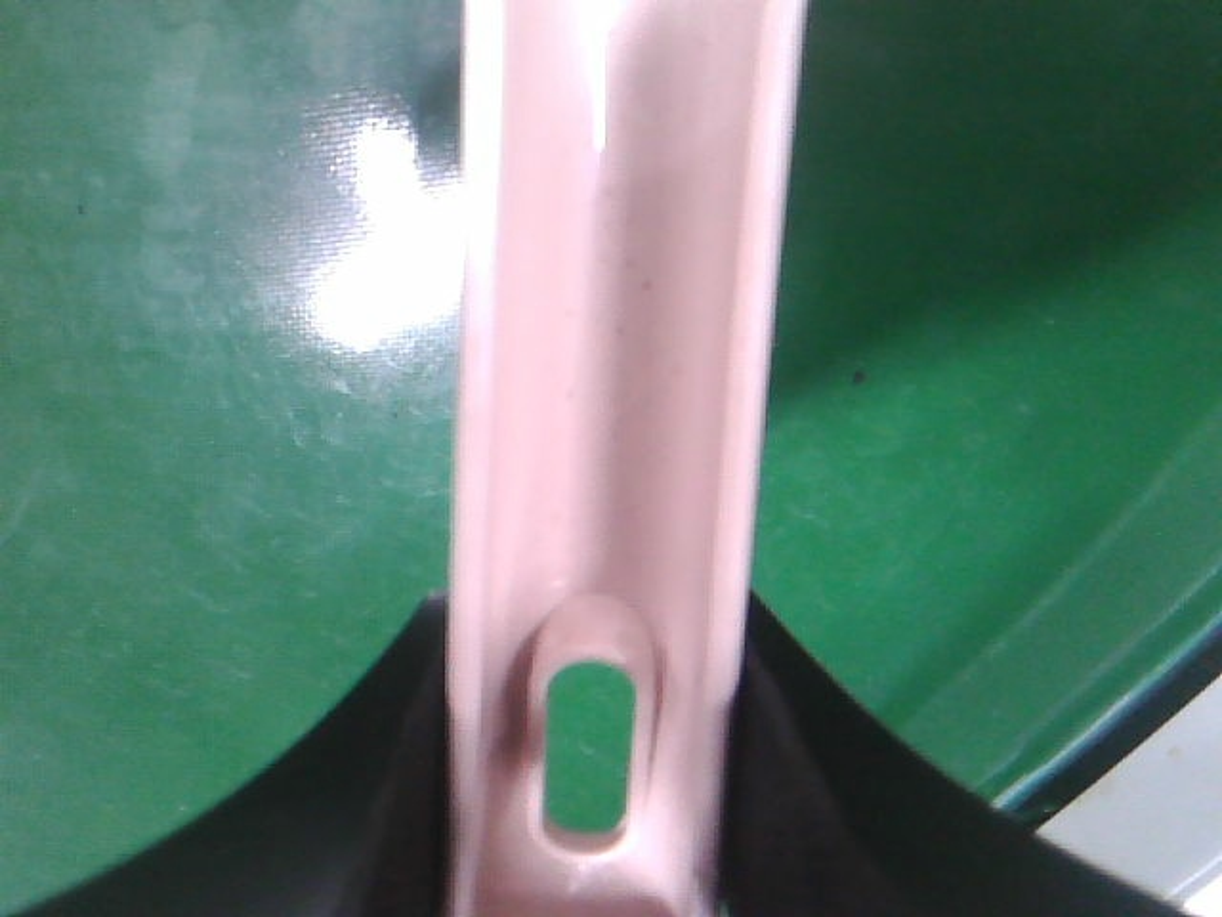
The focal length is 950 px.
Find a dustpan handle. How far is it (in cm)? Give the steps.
Pixel: (625, 123)
Edge pixels: (459, 453), (757, 462)
Apparent span = √((757 − 459)² + (462 − 453)²) = 298 px
Physical span ≈ 3.3 cm
Distance from the camera = focal length × physical span / apparent span = 950 × 3.3 / 298 = 10.5 cm
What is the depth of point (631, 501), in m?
0.118
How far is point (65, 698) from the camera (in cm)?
23.0
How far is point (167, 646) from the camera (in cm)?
22.0
